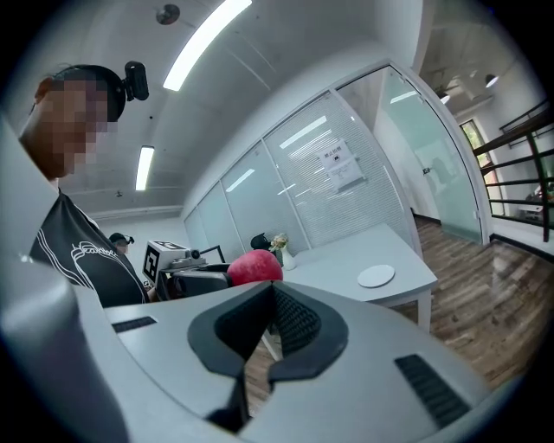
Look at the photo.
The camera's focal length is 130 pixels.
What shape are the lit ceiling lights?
Long, straight strips

What distance separates the spot at pixel column 254, row 267 from the camera?
15.3 cm

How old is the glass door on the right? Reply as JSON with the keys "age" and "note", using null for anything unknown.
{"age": null, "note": "The door's age can't be told from the photo."}

Compute the depth of the plate at pixel column 376, row 276 in camera coordinates.
42.4 cm

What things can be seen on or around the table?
There is a white table with a round white plate, a red rounded object, flowers in a white vase, a box with a black-and-white pattern, and people in dark clothes.

